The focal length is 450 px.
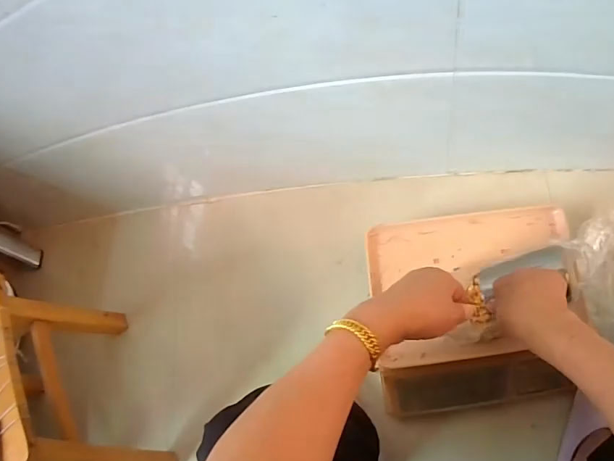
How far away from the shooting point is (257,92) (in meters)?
0.68

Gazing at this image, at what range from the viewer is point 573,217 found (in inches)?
31.60

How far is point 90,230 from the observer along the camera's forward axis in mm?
1064

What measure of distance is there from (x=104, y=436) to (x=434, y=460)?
0.70 m

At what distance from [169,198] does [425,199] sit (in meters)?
0.56

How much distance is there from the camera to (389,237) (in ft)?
2.30

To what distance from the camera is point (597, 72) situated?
0.55 metres

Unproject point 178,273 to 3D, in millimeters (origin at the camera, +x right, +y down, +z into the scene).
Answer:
(-282, 87, 946)

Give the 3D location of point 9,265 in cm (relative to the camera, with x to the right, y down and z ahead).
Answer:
(-85.4, 6.8, 106.0)

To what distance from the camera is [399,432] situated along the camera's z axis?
0.69m

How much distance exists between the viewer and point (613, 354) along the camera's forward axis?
31.4 cm

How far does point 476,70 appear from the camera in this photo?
1.948 feet

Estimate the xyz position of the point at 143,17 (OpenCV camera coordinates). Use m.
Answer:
(-0.227, -0.275, 0.513)

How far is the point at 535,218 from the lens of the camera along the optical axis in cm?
66.4
